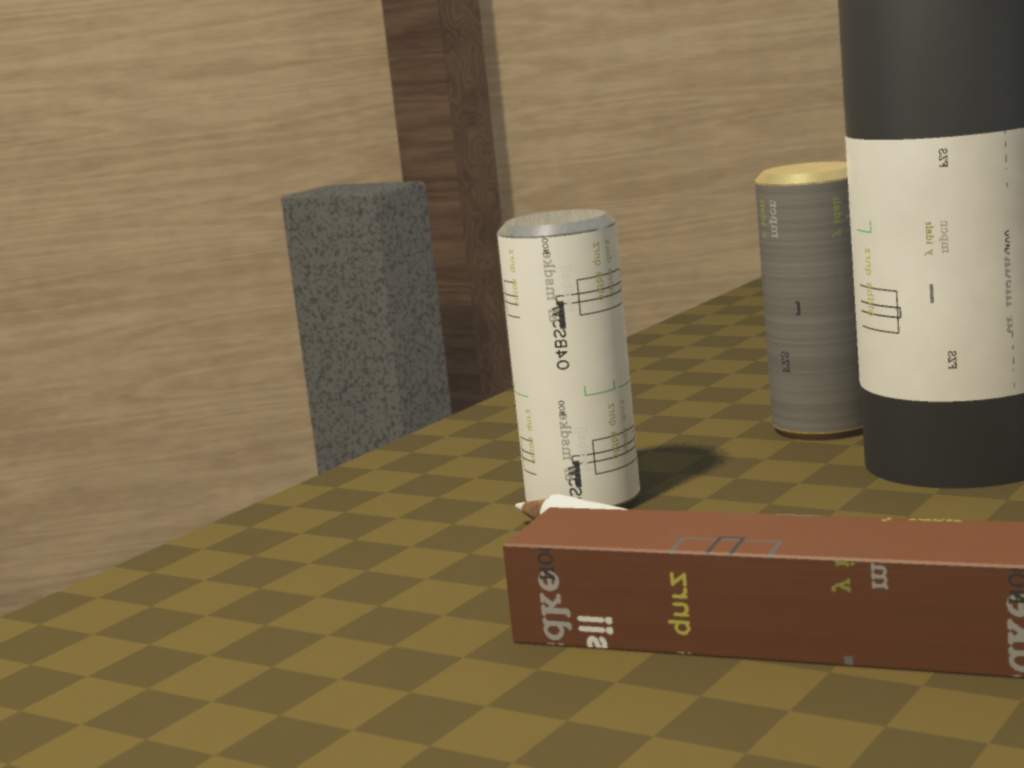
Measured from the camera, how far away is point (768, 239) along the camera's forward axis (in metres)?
0.815

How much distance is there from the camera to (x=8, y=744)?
565 mm

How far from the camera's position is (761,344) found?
3.465 ft

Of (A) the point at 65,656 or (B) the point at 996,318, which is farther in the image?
(B) the point at 996,318

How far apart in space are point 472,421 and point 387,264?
1479 millimetres

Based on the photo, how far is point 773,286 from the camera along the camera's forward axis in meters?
0.819

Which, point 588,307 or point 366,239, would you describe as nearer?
point 588,307

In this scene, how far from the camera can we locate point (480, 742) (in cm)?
52.8

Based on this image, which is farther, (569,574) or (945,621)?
(569,574)

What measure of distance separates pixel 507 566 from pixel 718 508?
167 mm

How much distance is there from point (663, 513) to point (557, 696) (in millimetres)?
90

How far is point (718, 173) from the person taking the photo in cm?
328.8

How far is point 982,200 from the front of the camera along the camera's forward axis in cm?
69.8

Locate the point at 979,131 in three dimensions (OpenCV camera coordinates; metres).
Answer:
(0.197, -0.106, 0.692)

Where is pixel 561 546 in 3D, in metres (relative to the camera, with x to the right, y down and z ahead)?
(0.018, 0.058, 0.589)

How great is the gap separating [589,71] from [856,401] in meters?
2.472

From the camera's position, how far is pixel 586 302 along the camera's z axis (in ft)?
2.359

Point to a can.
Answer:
(569, 356)
